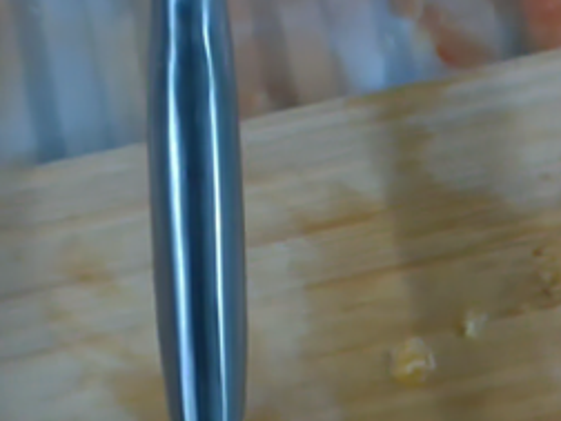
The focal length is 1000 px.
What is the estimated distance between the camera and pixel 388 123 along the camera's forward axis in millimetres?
317

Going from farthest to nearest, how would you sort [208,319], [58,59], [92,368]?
[58,59] → [92,368] → [208,319]

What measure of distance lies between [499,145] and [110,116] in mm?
125

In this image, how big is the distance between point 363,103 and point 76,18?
0.100 meters

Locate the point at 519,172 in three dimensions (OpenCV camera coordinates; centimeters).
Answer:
(7.4, -1.2, 31.6)

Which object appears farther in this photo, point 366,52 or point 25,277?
point 366,52

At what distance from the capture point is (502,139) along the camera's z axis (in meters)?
0.317

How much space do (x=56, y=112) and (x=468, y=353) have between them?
0.152 m

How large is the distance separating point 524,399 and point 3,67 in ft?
0.645

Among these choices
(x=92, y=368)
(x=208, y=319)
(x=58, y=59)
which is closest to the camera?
(x=208, y=319)

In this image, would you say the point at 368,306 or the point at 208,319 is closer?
the point at 208,319

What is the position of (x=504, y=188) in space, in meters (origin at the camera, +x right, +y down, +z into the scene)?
(0.069, -0.007, 0.315)

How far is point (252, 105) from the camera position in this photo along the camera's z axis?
33.1cm

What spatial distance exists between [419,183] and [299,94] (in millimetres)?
51

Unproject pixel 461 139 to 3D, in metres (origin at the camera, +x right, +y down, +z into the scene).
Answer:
(0.056, -0.022, 0.317)

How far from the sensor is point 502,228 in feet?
1.028

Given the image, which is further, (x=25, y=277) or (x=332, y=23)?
(x=332, y=23)

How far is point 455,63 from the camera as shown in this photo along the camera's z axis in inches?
13.17

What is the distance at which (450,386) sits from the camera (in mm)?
307

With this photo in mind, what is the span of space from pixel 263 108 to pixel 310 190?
36 millimetres

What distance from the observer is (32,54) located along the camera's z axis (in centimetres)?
33.1

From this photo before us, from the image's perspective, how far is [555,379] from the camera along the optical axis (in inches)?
12.14

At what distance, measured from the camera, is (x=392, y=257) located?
31.1cm
